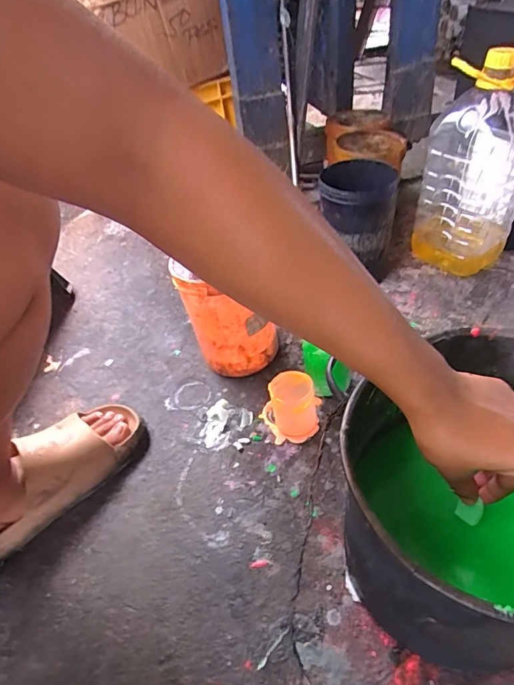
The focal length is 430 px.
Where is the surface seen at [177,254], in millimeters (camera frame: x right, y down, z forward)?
(-49, -53, 297)

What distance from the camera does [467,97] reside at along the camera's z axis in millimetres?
703

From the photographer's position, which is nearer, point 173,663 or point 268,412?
point 173,663

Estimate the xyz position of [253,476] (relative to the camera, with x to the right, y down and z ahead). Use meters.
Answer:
(-0.002, 0.183, 0.556)

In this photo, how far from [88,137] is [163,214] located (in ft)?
0.167

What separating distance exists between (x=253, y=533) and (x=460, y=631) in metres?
0.266

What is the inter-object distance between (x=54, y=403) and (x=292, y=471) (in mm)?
443

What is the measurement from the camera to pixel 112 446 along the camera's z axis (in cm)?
60.9

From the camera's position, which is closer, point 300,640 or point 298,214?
point 298,214

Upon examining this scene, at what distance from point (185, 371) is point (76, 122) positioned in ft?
1.721

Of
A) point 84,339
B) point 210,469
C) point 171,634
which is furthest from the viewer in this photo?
point 84,339

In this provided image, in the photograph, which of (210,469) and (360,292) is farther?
(210,469)

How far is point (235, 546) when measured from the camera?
19.23 inches

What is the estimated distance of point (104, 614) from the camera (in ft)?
1.557

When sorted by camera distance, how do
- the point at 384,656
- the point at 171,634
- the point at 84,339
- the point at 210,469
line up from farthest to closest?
the point at 84,339 > the point at 210,469 > the point at 171,634 > the point at 384,656

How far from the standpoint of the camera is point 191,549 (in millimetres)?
499

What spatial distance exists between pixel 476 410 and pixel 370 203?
46.5 cm

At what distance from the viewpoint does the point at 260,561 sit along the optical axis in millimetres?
471

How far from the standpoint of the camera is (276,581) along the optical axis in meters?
0.453

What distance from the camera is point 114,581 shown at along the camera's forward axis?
0.500m

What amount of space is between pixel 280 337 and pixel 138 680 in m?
0.514

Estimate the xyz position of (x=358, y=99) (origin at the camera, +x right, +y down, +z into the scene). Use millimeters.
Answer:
(256, -574, 1138)

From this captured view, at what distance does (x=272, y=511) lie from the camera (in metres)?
0.513
